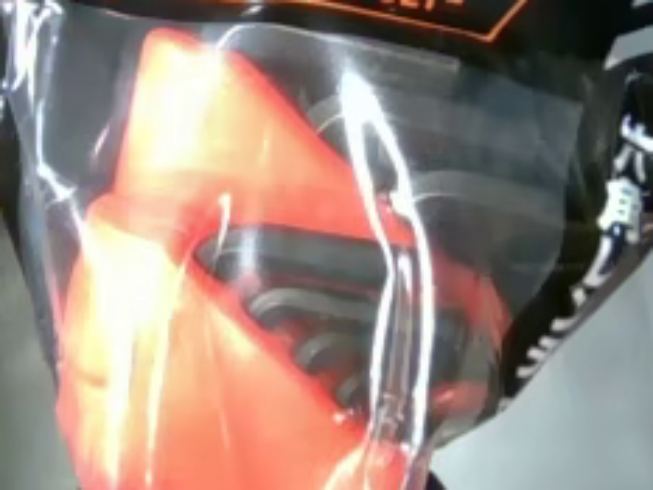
### Guess how far the surface at column 371, row 147 is from the lens. Answer in centimeters.
roughly 8.4 cm

### I'd like the distance from the camera to the surface at column 180, row 365. Answer in centimeters.
roughly 8.0 cm

### Determine the distance from the surface at column 371, row 147 to the surface at column 65, row 65. Answer in centimeters.
roughly 3.0 cm

### Tell me the distance from the camera to the surface at column 113, row 449. Answer in centimeters.
roughly 7.9 cm

### the surface at column 248, row 415 further from lens than the surface at column 452, row 474
no

### what is distance of the surface at column 410, row 124 to the camera
Answer in centimeters.
roughly 8.4 cm

